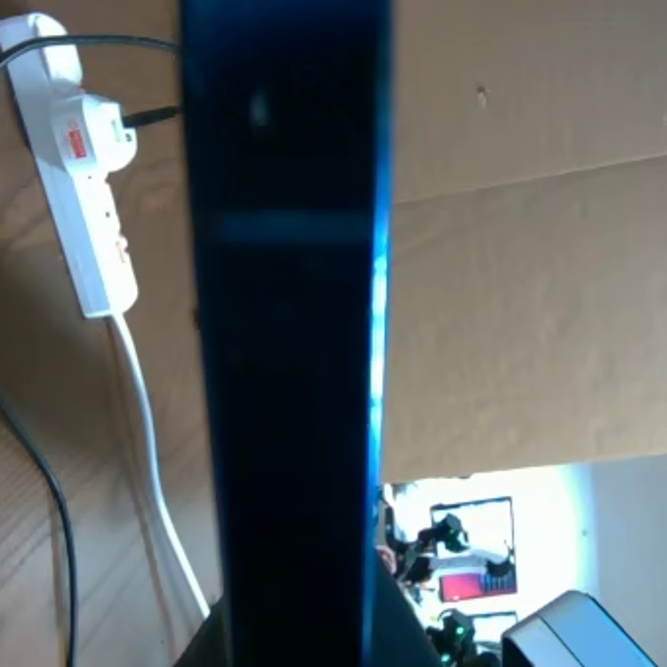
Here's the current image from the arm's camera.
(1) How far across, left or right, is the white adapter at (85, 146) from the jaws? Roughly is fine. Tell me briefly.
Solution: Probably 0.15 m to the left.
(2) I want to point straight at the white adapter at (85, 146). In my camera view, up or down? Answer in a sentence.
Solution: It's up.
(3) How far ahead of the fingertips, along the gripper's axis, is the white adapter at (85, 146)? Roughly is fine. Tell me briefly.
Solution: Approx. 0.36 m.
